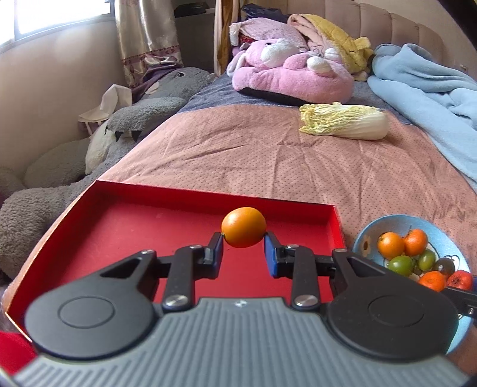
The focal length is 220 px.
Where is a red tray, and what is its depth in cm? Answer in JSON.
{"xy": [179, 193], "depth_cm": 27.0}
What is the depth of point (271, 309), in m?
0.058
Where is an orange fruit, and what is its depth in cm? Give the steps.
Location: (244, 227)
Opposite edges: (234, 209), (253, 245)
Apparent size = sqrt((253 - 234)^2 + (245 - 209)^2) = 41 px
True size ≈ 2.8 cm
Depth = focal length * true size / apparent size = 220 * 2.8 / 41 = 15.0 cm
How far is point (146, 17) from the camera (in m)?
1.030
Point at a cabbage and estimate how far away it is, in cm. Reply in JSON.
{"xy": [346, 121], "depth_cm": 43.1}
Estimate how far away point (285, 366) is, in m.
0.037
